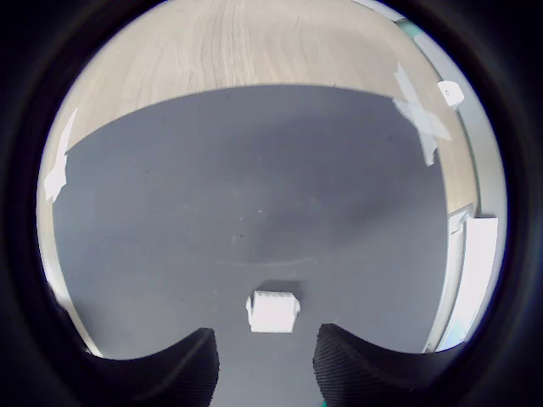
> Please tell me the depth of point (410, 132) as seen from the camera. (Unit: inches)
6.4 in
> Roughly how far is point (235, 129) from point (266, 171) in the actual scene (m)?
0.033 m
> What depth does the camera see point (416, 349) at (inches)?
6.6 in
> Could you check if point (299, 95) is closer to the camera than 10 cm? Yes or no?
no
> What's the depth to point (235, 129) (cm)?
13.6 cm
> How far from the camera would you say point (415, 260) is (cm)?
15.9 cm
